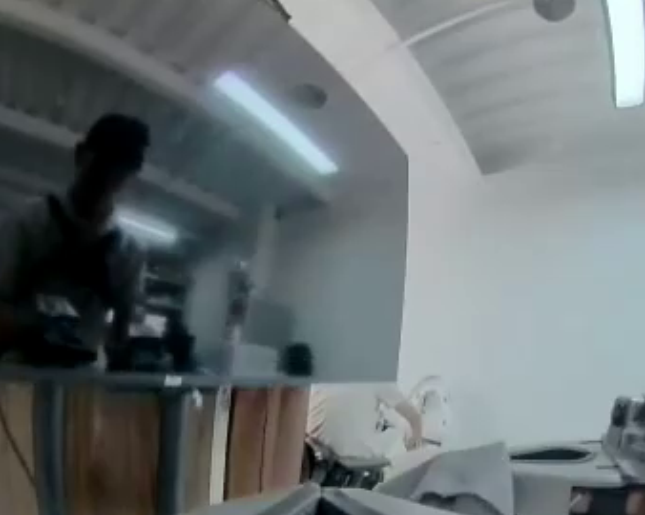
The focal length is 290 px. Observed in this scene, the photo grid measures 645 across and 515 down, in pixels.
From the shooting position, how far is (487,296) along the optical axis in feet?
7.74

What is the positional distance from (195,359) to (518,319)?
257.0cm

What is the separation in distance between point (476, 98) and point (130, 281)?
8.440 ft

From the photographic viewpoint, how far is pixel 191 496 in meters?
0.44

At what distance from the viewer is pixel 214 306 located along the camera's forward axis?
377 millimetres

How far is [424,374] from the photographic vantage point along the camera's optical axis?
2393mm

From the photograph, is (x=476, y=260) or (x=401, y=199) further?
(x=476, y=260)

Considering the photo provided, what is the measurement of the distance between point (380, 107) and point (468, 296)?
175.8 cm

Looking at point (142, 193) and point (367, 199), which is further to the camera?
point (367, 199)

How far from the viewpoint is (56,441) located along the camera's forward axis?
25.0cm

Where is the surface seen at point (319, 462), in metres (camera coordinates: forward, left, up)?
(1.079, 0.011, -0.925)

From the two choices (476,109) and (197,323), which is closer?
(197,323)

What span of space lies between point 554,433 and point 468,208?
2.18m

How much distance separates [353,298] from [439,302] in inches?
87.64

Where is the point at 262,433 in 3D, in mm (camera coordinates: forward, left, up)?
(637, 160, -451)

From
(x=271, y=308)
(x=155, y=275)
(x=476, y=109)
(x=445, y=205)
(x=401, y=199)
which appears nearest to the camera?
(x=155, y=275)

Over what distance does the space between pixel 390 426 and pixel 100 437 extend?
128.8cm

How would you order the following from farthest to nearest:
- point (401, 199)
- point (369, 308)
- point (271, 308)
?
1. point (401, 199)
2. point (369, 308)
3. point (271, 308)

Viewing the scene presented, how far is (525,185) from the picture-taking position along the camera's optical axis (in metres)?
2.50

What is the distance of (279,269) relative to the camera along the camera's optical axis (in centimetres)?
48.0

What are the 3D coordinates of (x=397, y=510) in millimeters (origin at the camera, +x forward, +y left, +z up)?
(67, -26, -79)

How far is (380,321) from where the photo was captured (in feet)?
2.32

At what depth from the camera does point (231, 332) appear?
0.39m
